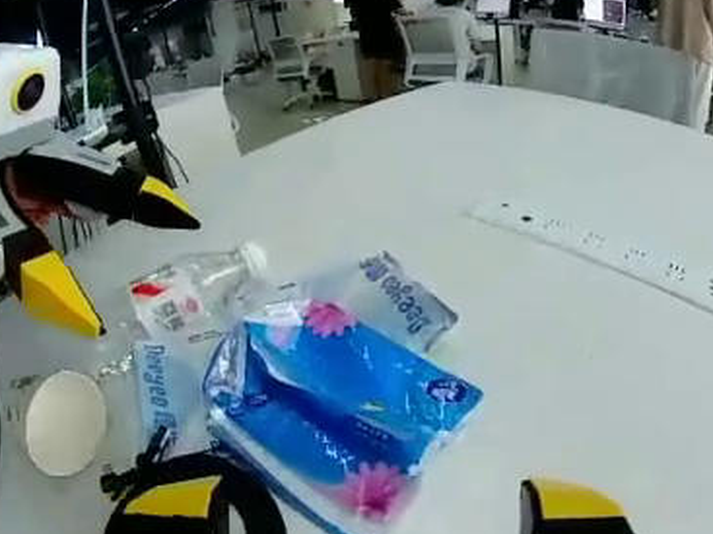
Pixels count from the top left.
What's the range from the camera to point (67, 338)?
a. 73.1 centimetres b. 155.9 centimetres c. 34.3 centimetres
Answer: c
What's the range from the camera to point (583, 84)?
a. 82.5 centimetres b. 179.9 centimetres c. 37.9 centimetres
Answer: a
What's the range from the camera to point (486, 476)?
a. 18.2 centimetres b. 9.1 centimetres c. 4.6 centimetres
Answer: a
What's the range from the camera to point (133, 136)?
a. 64.3 centimetres b. 35.3 centimetres
Answer: a
What's the range from the camera to point (593, 373)?
a. 21.9 centimetres b. 10.0 centimetres c. 48.0 centimetres
Answer: a
What's the range from the camera to point (327, 492)?
a. 17.9 centimetres b. 36.4 centimetres
Answer: a
